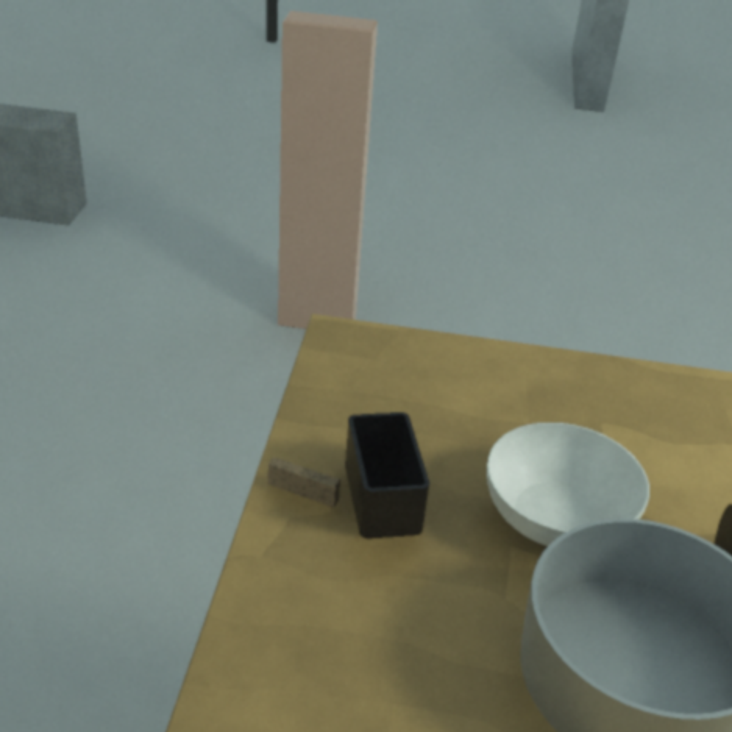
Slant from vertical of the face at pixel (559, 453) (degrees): 36
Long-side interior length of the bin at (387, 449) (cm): 8
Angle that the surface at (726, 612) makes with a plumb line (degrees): 4
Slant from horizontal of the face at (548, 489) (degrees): 3
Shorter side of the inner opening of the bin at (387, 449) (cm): 4
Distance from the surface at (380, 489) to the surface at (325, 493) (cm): 6
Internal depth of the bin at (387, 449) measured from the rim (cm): 4
